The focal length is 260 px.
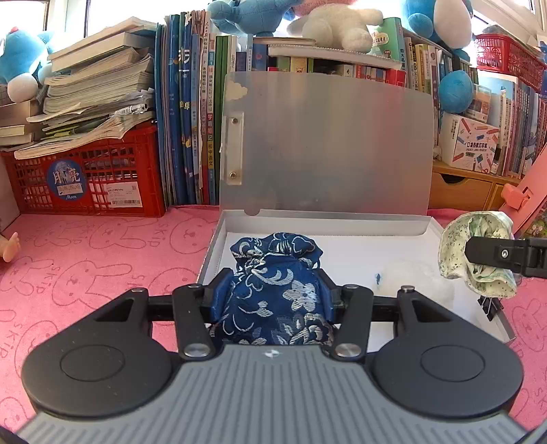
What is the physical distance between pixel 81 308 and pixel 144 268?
0.297 ft

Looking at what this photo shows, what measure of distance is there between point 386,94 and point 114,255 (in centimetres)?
42.8

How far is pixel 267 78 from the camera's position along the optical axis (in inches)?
12.30

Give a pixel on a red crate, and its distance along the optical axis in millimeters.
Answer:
[82, 180], 330 millimeters

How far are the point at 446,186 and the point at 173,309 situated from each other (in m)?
0.46

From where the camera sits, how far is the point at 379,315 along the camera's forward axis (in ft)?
0.30

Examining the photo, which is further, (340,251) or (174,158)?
(174,158)

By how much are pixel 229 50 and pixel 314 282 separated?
1.057 feet

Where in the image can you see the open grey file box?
(393, 222)

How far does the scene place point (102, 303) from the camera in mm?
208

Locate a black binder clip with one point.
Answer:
(488, 304)

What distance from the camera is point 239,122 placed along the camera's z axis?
32.4cm

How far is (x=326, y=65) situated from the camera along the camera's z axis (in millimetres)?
330

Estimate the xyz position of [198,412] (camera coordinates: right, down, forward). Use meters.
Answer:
(-0.015, 0.040, 0.039)

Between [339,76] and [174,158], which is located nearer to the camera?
[339,76]

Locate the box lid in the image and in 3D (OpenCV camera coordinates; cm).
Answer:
[325,143], at (7.1, -9.8, 33.9)

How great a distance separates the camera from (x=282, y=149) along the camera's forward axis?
0.34 m

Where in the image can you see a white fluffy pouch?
(420, 279)

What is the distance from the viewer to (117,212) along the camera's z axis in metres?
0.36

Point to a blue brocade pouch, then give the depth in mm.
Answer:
(273, 290), 119 mm

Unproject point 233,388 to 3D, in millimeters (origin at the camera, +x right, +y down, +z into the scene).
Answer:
(-9, 39, 47)

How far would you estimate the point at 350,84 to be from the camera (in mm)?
313

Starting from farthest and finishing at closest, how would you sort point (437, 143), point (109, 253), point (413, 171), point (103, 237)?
point (437, 143), point (413, 171), point (103, 237), point (109, 253)
